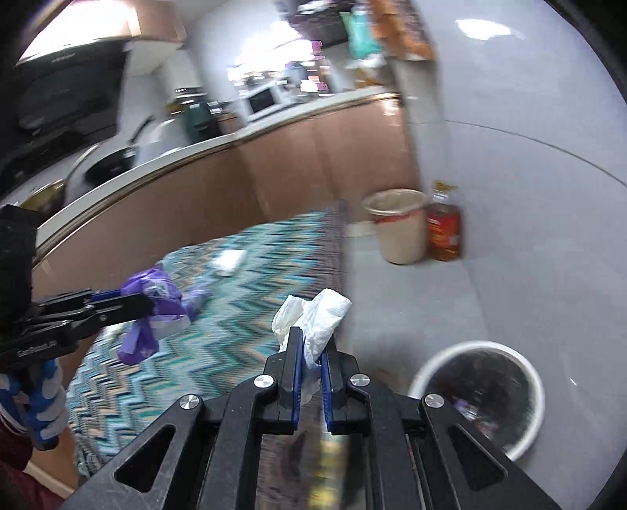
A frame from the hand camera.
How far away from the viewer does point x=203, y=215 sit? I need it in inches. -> 38.0 inches.
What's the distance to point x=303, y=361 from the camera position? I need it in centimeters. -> 10.0 centimeters.
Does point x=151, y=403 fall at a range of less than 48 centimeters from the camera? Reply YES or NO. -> YES.
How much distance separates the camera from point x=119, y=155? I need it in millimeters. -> 715 millimeters.
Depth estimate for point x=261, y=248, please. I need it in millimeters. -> 484 millimeters.
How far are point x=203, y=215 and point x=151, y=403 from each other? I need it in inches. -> 35.1 inches.
